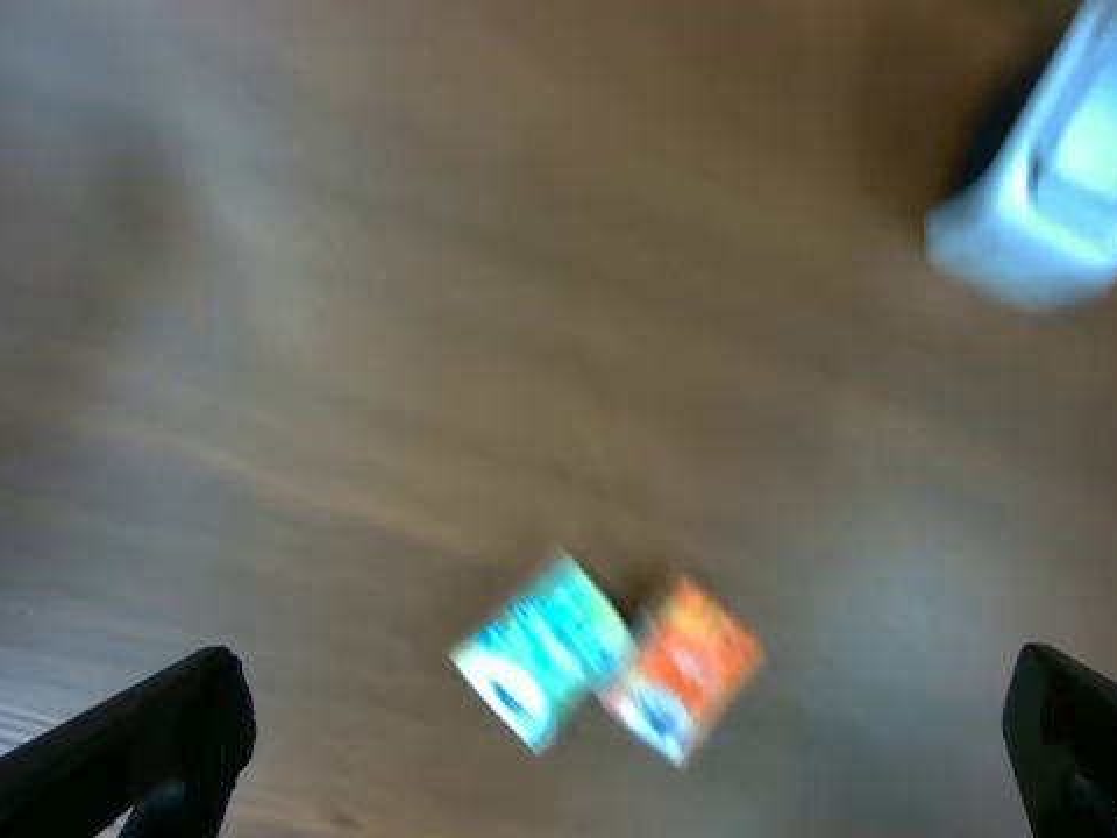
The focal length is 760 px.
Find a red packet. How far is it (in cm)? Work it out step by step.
Position in the image: (692, 666)
Opposite edges: (633, 732), (725, 612)
Size in the image = √((725 - 633)² + (732 - 612)²) = 151 px
Real size ≈ 7.4 cm
Distance from the camera = focal length · real size / size in the image = 760 · 7.4 / 151 = 37.2 cm
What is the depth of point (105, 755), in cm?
7.0
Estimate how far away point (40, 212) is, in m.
0.322
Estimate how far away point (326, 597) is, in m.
0.358
